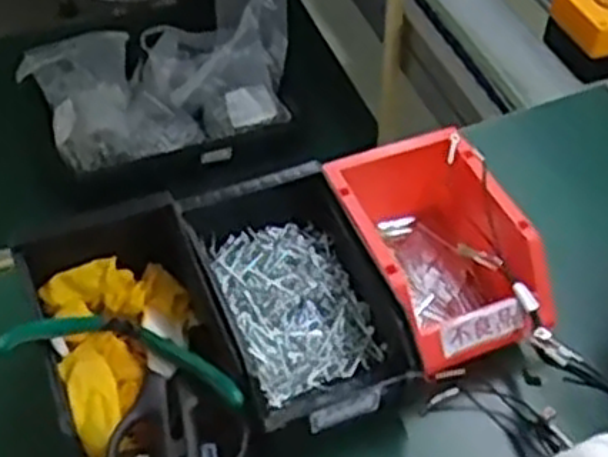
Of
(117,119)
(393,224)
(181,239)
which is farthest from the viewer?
(117,119)

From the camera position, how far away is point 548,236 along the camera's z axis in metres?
0.835

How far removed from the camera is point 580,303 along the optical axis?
836 mm

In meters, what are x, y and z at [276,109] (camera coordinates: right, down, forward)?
(-0.051, -0.219, 1.703)

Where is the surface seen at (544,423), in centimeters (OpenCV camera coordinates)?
(15.3, 12.4, 58.2)

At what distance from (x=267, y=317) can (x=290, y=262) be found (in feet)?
0.147

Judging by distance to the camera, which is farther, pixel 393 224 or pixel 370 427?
pixel 393 224

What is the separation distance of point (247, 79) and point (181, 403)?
118.6cm

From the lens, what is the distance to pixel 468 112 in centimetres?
146.1

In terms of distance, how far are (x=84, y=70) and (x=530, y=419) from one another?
1.268 meters

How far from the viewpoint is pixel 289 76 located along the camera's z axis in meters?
1.837

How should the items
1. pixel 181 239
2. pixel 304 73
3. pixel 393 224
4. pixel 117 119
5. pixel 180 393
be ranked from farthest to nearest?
pixel 304 73, pixel 117 119, pixel 393 224, pixel 181 239, pixel 180 393

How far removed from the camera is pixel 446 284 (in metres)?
0.666

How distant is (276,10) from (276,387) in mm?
1294

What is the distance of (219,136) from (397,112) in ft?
1.113

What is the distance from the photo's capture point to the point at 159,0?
2.311 metres

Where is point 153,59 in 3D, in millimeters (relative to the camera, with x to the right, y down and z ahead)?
(-266, -300, 1656)

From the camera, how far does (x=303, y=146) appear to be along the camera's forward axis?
176.6 cm

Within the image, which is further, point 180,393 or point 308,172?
point 308,172

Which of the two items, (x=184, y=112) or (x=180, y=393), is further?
(x=184, y=112)

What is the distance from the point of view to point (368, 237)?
23.75 inches

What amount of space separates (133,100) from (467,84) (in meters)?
0.607

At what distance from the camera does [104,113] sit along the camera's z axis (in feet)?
5.452
